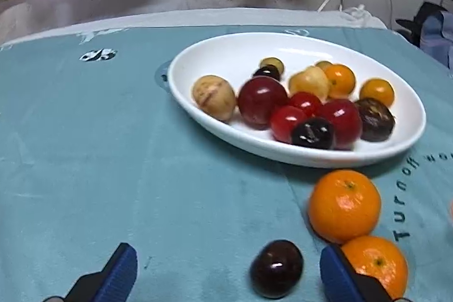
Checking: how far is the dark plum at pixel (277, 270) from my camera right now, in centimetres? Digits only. 13.5
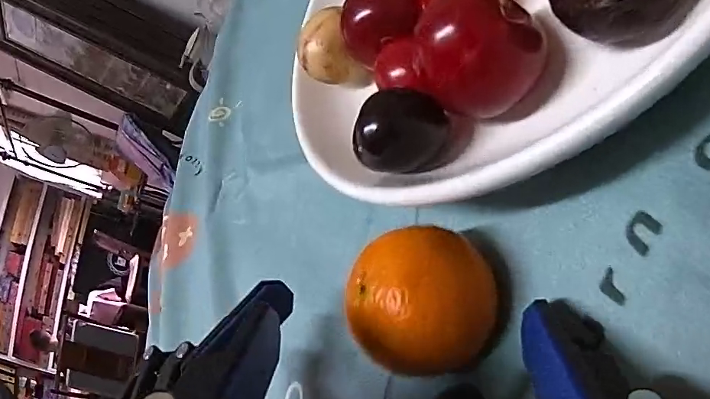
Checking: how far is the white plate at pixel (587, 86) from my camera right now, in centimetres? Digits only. 12.2
